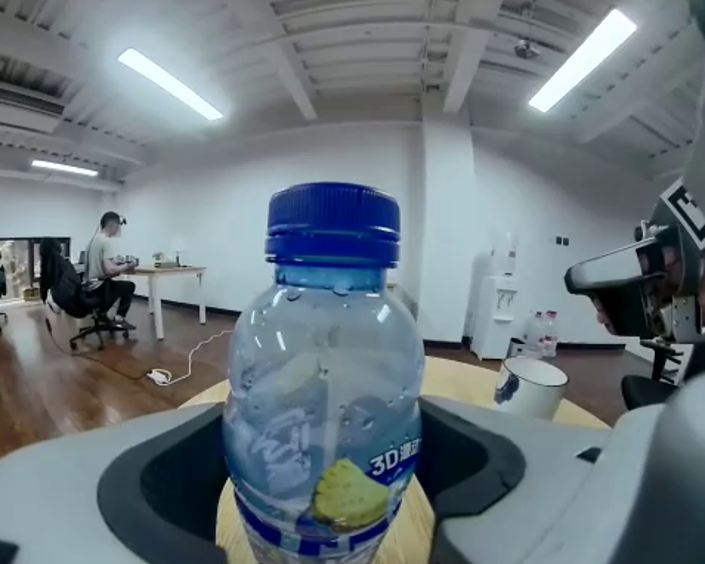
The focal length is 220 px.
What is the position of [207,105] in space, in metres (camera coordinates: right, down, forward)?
(-1.268, -1.661, 1.488)

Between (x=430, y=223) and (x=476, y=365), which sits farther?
(x=430, y=223)

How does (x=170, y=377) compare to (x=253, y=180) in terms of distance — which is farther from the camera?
(x=253, y=180)

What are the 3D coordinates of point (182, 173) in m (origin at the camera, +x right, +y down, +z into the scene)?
(-2.587, -1.745, 2.700)

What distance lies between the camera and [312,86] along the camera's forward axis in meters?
2.055

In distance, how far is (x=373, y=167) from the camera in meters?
2.446

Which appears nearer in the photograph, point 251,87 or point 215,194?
point 251,87

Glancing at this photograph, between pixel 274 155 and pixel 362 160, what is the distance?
113.3cm

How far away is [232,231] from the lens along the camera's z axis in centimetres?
272.7

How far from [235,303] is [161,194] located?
2.328 m

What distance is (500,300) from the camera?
2032 mm

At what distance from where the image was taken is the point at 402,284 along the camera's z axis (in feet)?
8.478

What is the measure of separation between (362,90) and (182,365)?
3.353 m

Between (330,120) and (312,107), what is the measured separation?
0.280 m

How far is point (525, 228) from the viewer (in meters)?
2.309

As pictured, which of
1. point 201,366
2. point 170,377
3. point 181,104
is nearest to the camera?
point 170,377

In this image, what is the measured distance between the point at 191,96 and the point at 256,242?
180.1 cm

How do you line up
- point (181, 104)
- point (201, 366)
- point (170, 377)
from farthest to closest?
point (181, 104)
point (201, 366)
point (170, 377)

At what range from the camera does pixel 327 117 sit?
234.0 cm

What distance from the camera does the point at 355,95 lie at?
7.435ft

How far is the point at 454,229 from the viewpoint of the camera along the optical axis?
89.79 inches

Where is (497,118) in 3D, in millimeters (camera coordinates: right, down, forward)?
(1760, -1914, 2129)

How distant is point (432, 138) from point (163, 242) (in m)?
4.110
